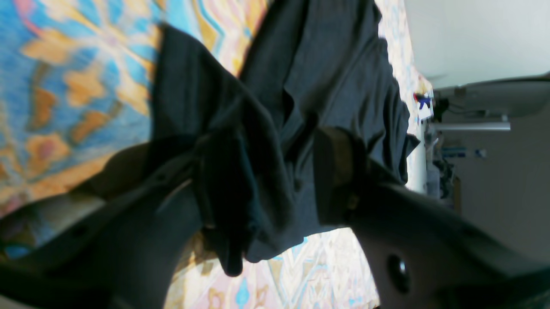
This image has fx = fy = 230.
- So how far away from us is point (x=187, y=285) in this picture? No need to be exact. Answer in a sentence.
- The distance between the lens and point (x=187, y=285) is 12 cm.
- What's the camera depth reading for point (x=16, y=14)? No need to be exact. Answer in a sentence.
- The estimated depth of point (x=16, y=14) from the camera is 8 cm.
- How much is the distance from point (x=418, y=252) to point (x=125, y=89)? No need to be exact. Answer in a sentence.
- distance from point (x=418, y=252) to point (x=125, y=89) is roughly 13 cm
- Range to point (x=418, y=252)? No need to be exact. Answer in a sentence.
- The camera sees point (x=418, y=252) at a depth of 6 cm.
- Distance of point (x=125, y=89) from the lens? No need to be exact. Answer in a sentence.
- From the viewpoint of this photo, point (x=125, y=89) is 10 cm away.
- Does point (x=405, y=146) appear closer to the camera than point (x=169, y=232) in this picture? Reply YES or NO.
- NO
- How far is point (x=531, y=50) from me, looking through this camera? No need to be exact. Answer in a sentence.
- From where the picture was taken, point (x=531, y=50) is about 74 cm away.
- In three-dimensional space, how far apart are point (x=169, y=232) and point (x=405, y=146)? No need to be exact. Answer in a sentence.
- Measured in 3D, the distance from point (x=169, y=232) to point (x=405, y=146) is 60 cm.
